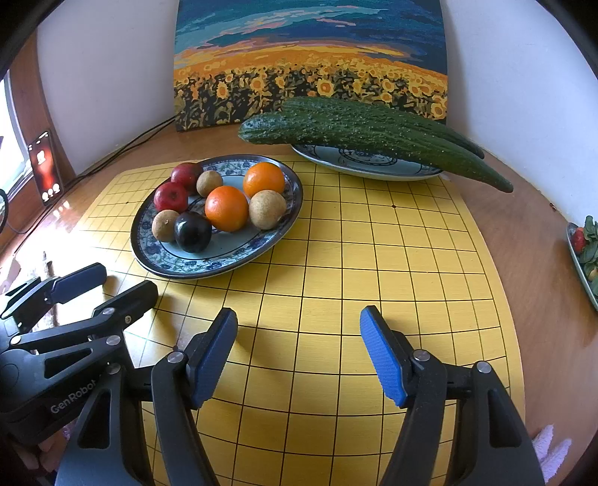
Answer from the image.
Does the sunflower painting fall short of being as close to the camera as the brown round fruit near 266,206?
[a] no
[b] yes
b

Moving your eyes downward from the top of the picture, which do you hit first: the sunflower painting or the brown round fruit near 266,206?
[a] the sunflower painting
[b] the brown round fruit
a

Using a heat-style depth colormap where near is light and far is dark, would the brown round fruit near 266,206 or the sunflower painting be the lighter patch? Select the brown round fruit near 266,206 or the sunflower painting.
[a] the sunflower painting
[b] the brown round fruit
b

